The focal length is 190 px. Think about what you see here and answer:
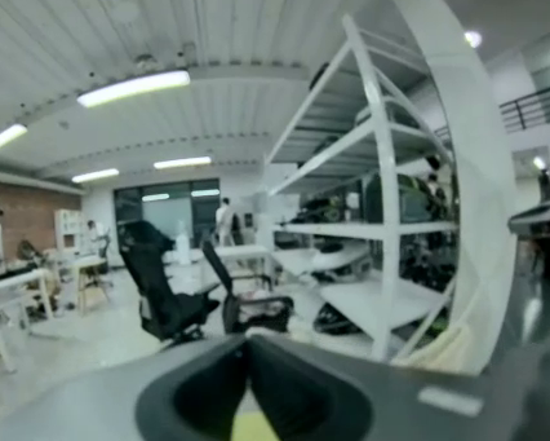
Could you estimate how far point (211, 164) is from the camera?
4568mm

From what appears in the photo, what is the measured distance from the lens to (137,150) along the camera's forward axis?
3.368 metres

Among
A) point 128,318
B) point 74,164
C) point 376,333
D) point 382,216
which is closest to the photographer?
point 376,333

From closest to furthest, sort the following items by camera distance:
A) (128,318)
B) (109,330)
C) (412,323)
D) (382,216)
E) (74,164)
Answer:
(382,216)
(412,323)
(109,330)
(128,318)
(74,164)

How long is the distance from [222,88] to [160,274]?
98.75 inches

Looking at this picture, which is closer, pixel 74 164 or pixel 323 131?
pixel 323 131

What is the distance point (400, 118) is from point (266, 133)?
3494 millimetres

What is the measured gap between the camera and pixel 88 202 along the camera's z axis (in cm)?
356.0

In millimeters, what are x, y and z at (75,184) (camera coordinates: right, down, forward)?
(-4909, -1066, 3366)

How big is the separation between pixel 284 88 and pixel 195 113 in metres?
1.428

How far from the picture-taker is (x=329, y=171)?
1.495 meters

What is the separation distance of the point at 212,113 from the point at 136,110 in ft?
3.905

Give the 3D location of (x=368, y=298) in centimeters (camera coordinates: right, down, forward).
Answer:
(54.0, 42.5, 101.6)

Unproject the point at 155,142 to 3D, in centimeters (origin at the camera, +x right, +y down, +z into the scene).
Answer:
(-238.8, -165.9, 342.7)

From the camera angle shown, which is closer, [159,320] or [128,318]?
[159,320]

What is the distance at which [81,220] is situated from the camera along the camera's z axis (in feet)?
11.451

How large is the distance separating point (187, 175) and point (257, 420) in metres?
4.861

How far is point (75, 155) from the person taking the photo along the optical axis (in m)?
2.779

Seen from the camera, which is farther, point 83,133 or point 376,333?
point 83,133

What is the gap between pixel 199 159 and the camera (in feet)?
13.227

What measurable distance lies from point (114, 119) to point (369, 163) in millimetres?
3492

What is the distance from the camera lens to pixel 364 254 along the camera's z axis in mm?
1324

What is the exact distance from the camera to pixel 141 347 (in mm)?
1309
